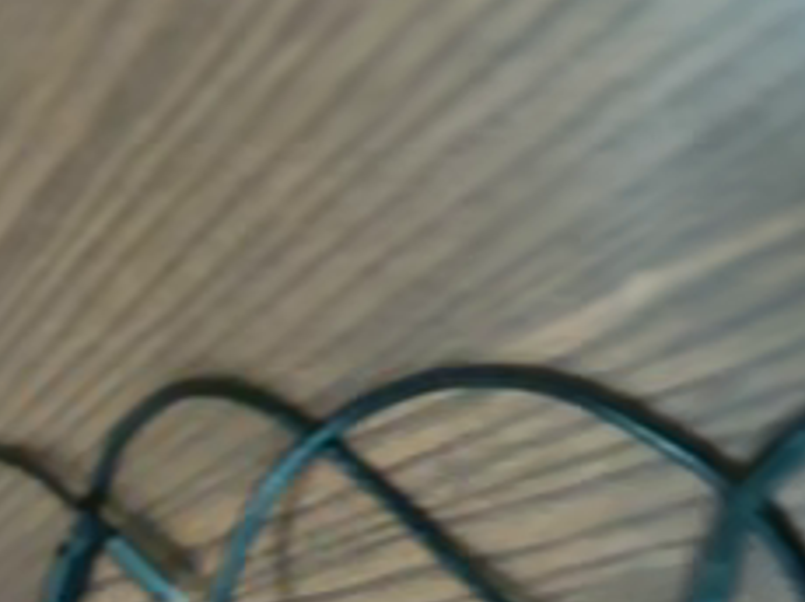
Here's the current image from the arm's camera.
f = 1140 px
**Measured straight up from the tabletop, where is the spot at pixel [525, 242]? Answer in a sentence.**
Relative to the tabletop, the height of the spot at pixel [525, 242] is 0.000 metres.

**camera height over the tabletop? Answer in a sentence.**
The camera is 0.200 metres above the tabletop.

